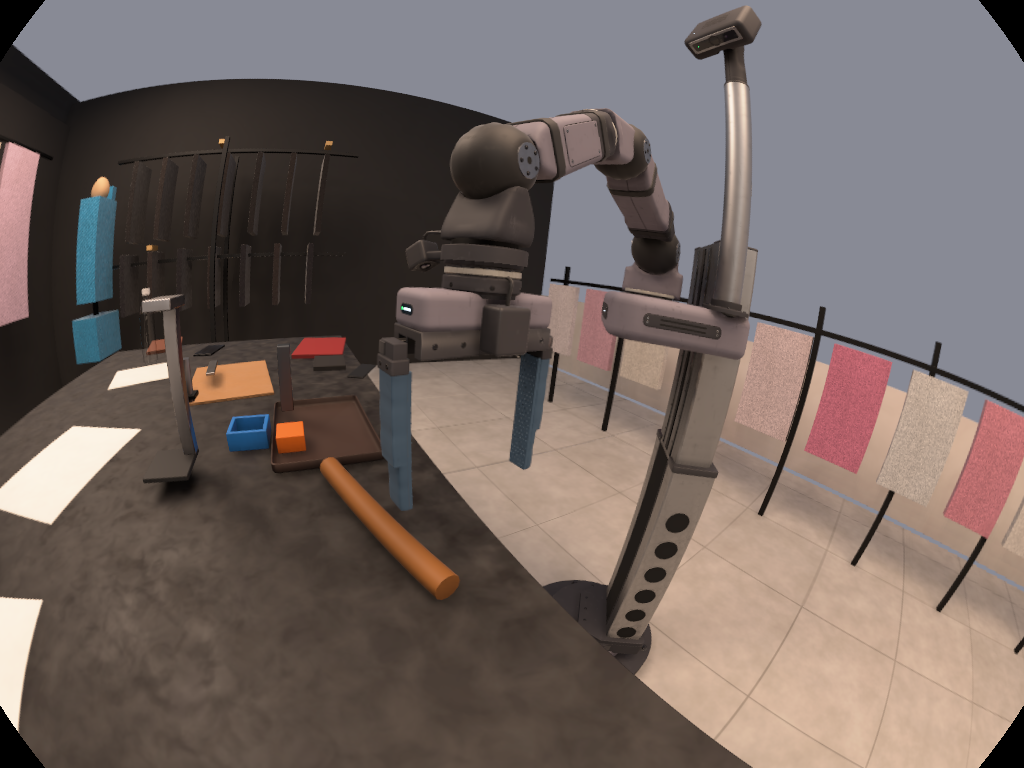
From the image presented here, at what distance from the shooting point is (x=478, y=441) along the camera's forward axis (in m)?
2.439

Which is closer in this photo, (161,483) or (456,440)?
(161,483)

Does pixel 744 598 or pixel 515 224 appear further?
pixel 744 598

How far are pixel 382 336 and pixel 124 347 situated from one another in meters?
3.061

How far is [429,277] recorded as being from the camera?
400.4 cm

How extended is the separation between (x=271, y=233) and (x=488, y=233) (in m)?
3.834

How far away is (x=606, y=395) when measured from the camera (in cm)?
379.0

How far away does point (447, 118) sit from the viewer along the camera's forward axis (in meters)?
3.433

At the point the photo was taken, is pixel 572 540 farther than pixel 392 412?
Yes

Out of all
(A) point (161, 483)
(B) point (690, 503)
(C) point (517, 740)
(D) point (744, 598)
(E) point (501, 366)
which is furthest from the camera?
(E) point (501, 366)

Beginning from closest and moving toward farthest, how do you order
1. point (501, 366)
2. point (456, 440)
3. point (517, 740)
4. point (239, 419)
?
point (517, 740) < point (239, 419) < point (456, 440) < point (501, 366)

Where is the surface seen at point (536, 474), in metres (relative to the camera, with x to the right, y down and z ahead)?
(0.144, 0.533, 2.097)

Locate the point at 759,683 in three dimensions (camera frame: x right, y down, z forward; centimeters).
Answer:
(84.1, 101.8, 73.0)

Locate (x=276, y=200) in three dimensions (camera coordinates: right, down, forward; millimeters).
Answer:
(-2361, -1839, 2797)

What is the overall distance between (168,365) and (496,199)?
0.493 meters

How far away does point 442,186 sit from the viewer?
12.195 ft

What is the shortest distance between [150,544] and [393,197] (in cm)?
400.3

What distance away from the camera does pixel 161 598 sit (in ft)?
0.645

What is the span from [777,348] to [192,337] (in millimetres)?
4843

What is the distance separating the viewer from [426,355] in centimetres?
24.4

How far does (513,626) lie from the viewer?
29.0 cm

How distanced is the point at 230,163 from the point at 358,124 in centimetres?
151.4

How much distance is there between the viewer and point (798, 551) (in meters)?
1.385
